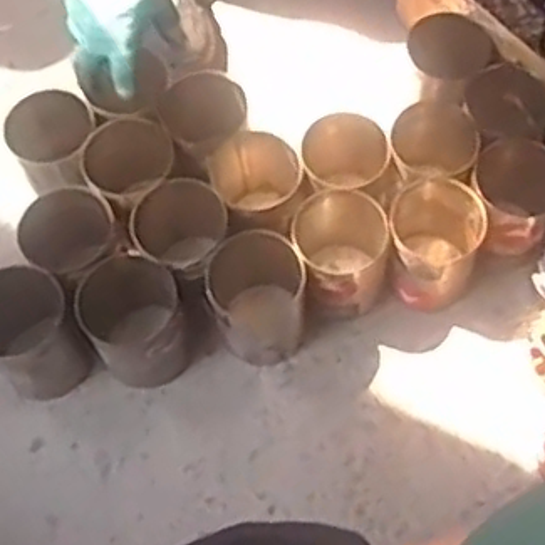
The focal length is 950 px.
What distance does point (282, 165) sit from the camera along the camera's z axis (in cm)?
99.6

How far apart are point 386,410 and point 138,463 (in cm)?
25.1

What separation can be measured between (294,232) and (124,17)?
25.6 centimetres

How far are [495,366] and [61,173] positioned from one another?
49.0 centimetres

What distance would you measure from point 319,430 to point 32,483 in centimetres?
28.3

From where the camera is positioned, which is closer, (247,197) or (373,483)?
(373,483)

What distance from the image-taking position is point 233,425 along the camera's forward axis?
95.1cm

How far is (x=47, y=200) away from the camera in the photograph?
93.9 centimetres

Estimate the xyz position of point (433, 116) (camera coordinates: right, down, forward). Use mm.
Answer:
(173, -167, 997)

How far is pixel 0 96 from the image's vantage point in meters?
1.124

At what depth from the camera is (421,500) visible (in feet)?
3.071

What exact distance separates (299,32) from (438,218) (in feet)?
1.014

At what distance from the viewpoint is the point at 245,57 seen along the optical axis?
1.173 metres

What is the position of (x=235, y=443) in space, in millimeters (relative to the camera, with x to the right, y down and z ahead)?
(-35, 166, 945)

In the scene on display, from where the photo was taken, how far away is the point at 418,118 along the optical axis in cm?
99.9

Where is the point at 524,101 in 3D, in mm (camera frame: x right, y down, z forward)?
(281, -191, 1030)

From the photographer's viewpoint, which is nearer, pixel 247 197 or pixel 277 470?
pixel 277 470

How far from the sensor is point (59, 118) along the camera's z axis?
98.8cm

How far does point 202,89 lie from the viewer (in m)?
0.986

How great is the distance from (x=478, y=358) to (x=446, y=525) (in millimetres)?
166
